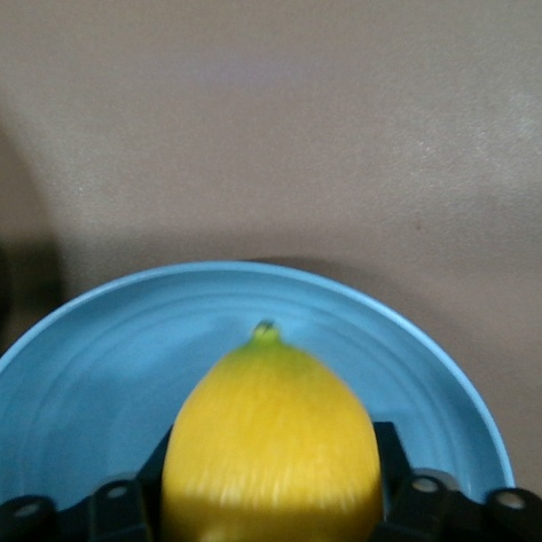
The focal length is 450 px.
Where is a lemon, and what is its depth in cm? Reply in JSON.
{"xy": [271, 469], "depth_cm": 10.4}
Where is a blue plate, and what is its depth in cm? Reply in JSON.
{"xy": [79, 400], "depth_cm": 15.5}
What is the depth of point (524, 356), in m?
0.17
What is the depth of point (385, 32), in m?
0.15
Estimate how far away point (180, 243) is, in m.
0.16
